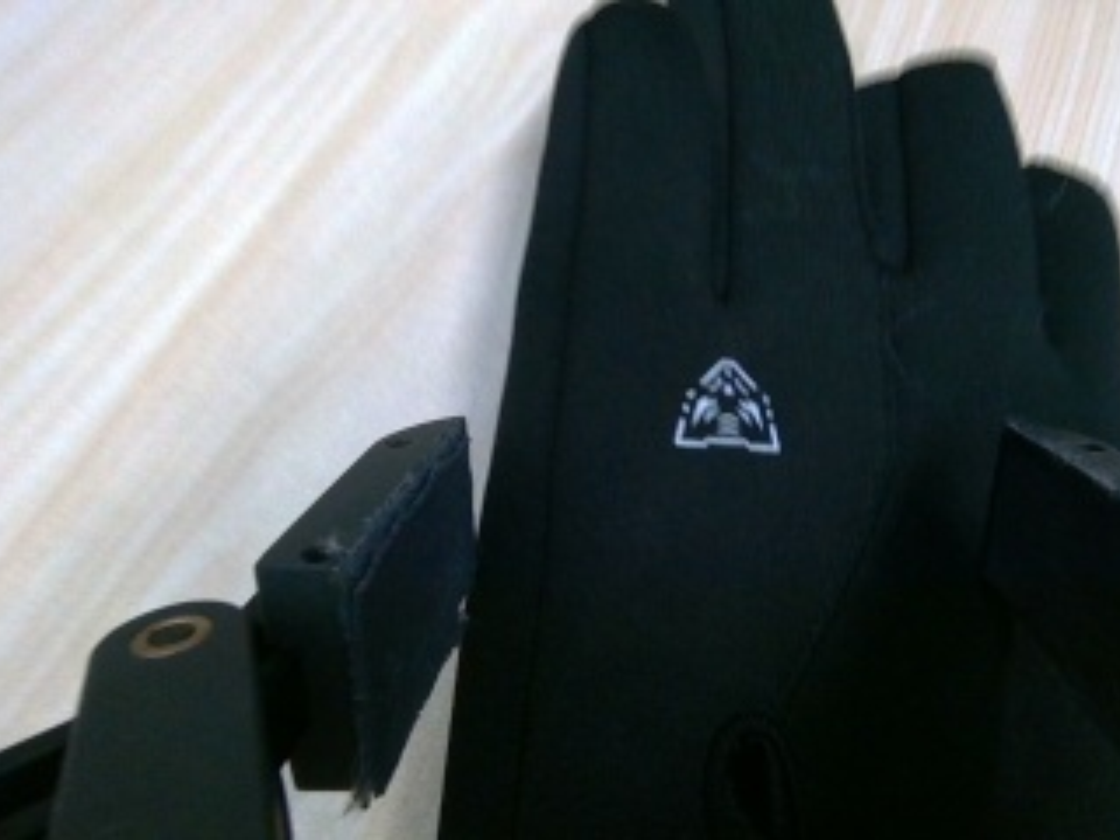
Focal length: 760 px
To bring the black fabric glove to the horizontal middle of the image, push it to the left.
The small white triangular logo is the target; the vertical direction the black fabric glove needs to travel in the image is down.
